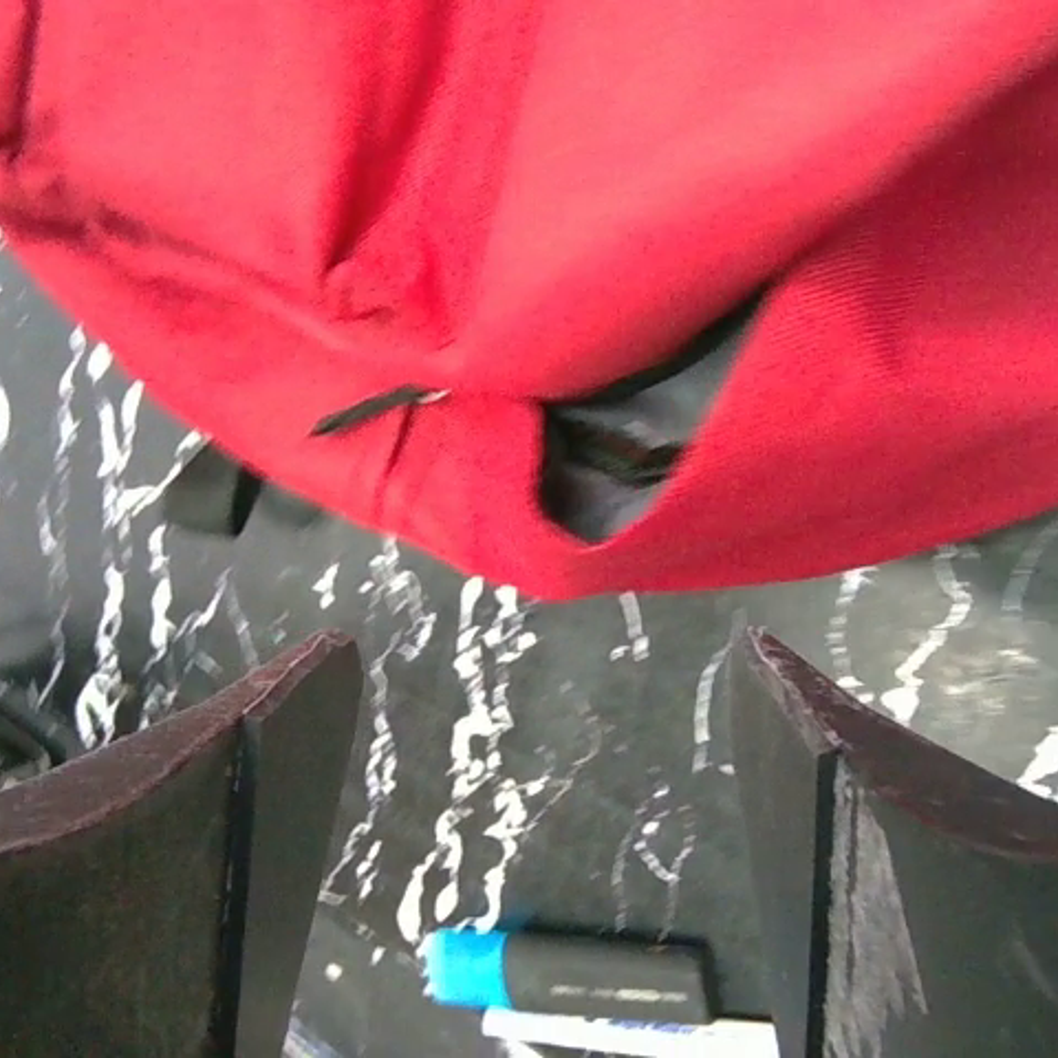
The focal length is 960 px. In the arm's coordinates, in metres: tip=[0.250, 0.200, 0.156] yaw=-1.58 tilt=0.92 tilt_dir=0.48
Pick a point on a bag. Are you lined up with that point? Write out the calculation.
Bag: at (413, 221)
Going straight down, the gripper lands at: (686, 603)
Error right in the picture ≈ -0.091 m
Error up in the picture ≈ 0.091 m
Picture right, in the arm's axes = (cos(yaw), sin(yaw)) = (cos(-1.58), sin(-1.58)) = (-0.009, -1.000)
Picture up, in the arm's axes = (-sin(yaw), cos(yaw)) = (1.000, -0.009)
Move = error right * picture right + error up * picture up = -0.091 * (-0.009, -1.000) + 0.091 * (1.000, -0.009) = (0.092, 0.090) m
Goal = tip + move = (0.250, 0.200) + (0.092, 0.090) = (0.342, 0.290) m
Length of the move = sqrt(0.092^2 + 0.090^2) = 0.129 m
Lined up (within 0.02 m)? 0.129 >= 0.02, so no
